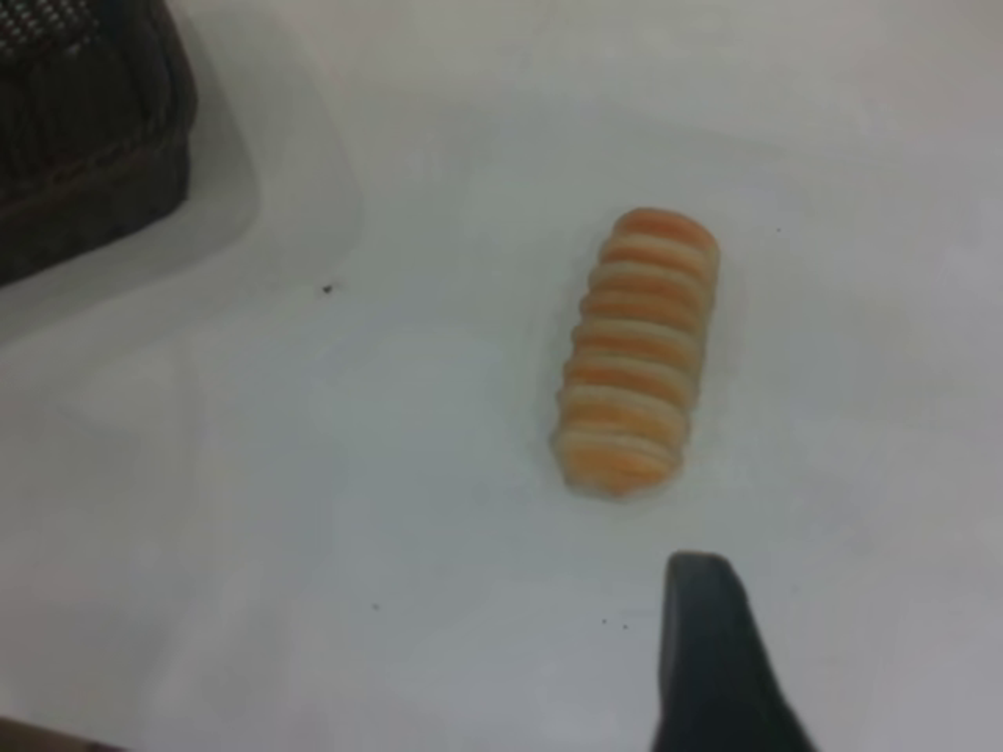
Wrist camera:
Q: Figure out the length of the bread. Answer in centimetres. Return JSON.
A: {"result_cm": 14}
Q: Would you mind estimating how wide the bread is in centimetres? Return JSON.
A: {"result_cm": 6}
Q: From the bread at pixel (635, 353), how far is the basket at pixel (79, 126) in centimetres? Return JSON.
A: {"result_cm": 35}
